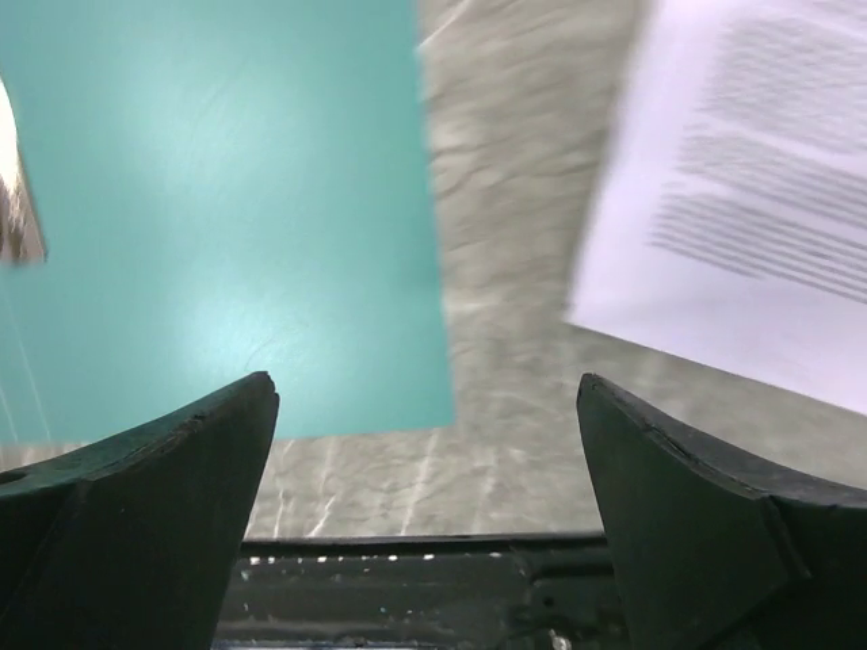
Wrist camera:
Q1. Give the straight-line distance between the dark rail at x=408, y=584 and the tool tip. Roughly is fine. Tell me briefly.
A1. The gap between the jaw tips and the dark rail at x=408, y=584 is about 0.20m.

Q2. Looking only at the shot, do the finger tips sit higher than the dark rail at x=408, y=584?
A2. Yes.

